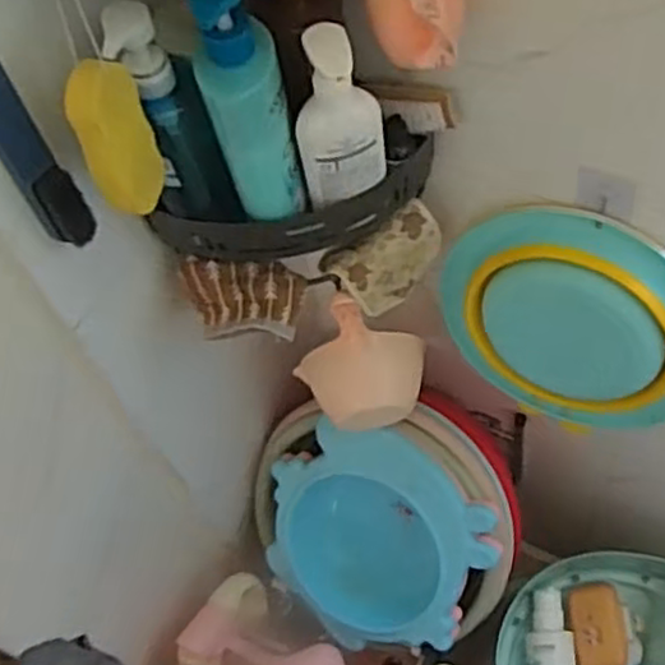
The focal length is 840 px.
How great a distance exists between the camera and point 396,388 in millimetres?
998

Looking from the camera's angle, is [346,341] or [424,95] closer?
[424,95]

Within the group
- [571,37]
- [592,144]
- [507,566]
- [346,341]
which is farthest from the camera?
[507,566]

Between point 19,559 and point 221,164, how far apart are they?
434 millimetres

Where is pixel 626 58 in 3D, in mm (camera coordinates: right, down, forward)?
(229, -214, 645)

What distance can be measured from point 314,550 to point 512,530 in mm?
292

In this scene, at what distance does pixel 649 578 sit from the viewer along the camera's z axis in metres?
1.188

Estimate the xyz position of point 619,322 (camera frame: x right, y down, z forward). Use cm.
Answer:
(30.1, -1.1, 85.0)

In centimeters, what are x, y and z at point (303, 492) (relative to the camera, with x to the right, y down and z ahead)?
(-4.0, 22.3, 116.9)

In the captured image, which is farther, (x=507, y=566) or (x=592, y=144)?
(x=507, y=566)

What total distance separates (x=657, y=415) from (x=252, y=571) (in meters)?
0.665

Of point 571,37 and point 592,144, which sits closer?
point 571,37

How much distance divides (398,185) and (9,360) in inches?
14.85

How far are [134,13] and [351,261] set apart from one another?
12.00 inches

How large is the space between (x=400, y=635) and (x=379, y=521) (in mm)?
163

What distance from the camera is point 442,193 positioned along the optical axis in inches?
35.06

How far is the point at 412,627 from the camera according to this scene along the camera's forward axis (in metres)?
1.137

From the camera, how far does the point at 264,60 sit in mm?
654

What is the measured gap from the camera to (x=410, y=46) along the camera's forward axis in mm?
658

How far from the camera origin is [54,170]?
2.256ft

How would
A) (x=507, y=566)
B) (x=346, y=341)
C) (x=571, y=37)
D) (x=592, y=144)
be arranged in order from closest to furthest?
(x=571, y=37), (x=592, y=144), (x=346, y=341), (x=507, y=566)

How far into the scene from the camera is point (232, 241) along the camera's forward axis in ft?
2.613

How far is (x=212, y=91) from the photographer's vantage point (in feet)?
2.161
